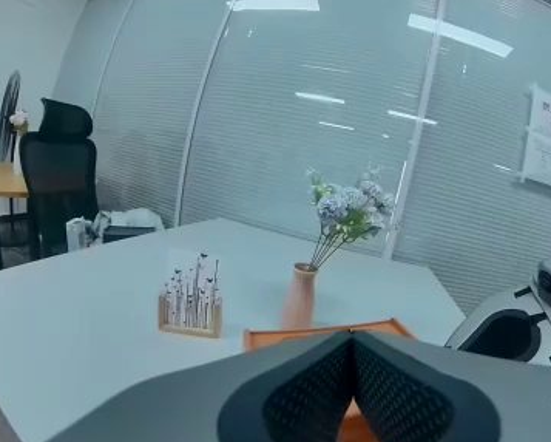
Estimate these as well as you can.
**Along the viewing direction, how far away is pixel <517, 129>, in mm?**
~633 mm.

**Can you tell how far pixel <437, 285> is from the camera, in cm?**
~68.9 cm.

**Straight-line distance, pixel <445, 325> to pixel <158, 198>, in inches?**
~60.4 in.

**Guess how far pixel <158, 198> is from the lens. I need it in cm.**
~143.0 cm.

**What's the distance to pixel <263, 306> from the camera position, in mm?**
~510 mm.

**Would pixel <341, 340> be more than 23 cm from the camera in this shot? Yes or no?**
No.

